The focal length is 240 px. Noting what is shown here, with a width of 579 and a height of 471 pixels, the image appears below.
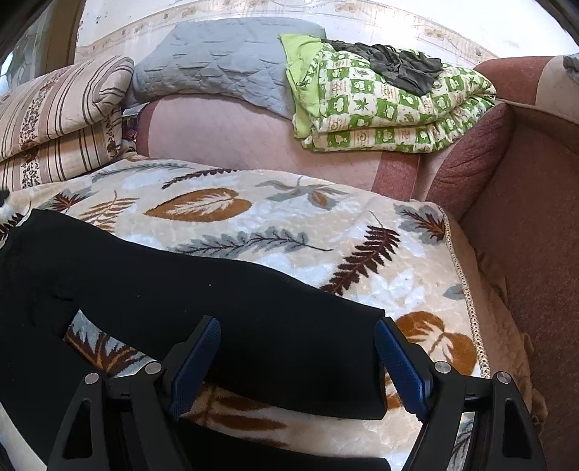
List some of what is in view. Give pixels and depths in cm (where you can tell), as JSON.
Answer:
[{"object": "grey quilt", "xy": [220, 61], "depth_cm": 44.9}, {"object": "green patterned quilt", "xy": [387, 104], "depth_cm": 36.7}, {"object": "reddish sofa armrest", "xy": [542, 221]}, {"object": "leaf-patterned blanket", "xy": [275, 221], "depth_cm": 33.7}]

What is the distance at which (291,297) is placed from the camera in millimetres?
204

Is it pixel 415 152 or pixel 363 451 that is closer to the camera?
pixel 363 451

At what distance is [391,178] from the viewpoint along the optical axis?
492 millimetres

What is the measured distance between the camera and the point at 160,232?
29.5 cm

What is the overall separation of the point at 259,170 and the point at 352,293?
0.38 m

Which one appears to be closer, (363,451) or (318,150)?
(363,451)

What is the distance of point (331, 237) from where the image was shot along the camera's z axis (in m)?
0.32

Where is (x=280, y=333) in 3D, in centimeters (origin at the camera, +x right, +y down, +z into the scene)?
(-0.7, 7.7, 17.6)

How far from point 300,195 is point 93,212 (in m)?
0.38

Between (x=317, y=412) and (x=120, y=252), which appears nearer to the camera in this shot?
(x=317, y=412)

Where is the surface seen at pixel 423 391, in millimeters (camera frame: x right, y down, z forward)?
(45, 52, 58)

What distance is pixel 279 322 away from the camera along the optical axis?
18.2 centimetres

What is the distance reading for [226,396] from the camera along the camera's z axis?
0.450 feet

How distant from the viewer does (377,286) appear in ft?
0.86

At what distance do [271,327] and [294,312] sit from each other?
2.5 centimetres

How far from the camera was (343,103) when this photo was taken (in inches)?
14.84

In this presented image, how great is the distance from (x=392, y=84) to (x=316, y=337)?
0.45 m
